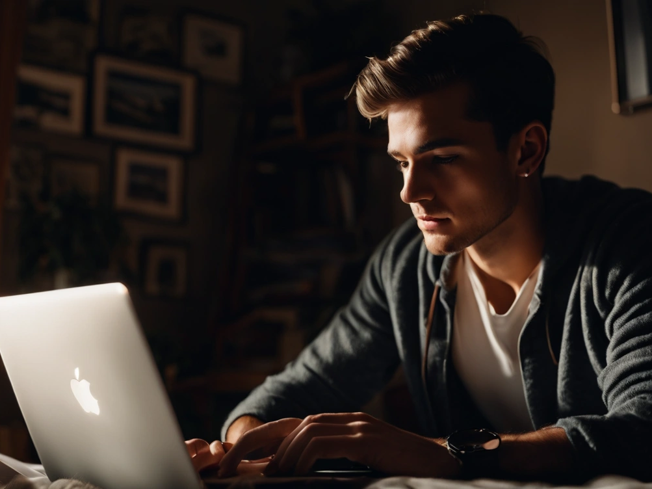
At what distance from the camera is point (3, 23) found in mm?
2730

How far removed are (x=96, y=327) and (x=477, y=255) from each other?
0.91 m

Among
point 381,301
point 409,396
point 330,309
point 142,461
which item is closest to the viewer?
point 142,461

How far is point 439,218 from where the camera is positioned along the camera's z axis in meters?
1.27

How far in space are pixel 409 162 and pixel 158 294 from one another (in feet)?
7.44

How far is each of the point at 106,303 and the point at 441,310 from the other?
90cm

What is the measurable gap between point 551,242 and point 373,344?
447mm

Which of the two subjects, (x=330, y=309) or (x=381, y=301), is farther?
(x=330, y=309)

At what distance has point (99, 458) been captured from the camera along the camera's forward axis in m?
0.75

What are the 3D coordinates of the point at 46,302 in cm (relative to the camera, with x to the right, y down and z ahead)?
(-30, 6, 73)

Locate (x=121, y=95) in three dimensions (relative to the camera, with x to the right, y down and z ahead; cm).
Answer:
(-97, -71, 323)

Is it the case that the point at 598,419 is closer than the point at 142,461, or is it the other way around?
the point at 142,461

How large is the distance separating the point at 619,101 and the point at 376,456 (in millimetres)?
1910

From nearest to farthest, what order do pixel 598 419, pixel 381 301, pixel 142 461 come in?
1. pixel 142 461
2. pixel 598 419
3. pixel 381 301

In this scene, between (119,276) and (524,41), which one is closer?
(524,41)

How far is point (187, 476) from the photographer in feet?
2.07

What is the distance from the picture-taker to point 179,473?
64 centimetres

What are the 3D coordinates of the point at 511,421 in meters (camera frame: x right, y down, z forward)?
(0.36, 0.35, 1.38)

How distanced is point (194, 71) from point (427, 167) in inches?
97.4

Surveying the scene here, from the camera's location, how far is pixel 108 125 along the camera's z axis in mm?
3188

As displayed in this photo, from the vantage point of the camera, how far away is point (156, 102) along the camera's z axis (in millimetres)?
3330

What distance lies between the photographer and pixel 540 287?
1.25m

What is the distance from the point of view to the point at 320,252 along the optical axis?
3.06 m
